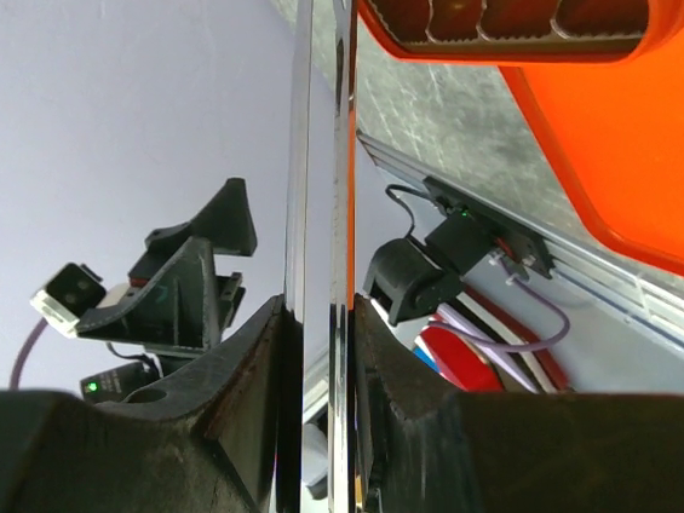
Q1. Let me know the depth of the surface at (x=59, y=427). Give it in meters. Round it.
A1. I'd estimate 0.03 m.

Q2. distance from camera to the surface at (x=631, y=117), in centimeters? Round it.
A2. Depth: 24 cm.

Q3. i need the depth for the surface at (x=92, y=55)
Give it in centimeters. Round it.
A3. The depth is 58 cm.

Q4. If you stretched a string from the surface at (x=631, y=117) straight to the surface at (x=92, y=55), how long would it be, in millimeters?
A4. Straight line: 597 mm.

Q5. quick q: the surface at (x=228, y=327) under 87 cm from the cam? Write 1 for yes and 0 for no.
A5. 1

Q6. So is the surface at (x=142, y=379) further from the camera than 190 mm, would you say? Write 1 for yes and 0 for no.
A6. 1

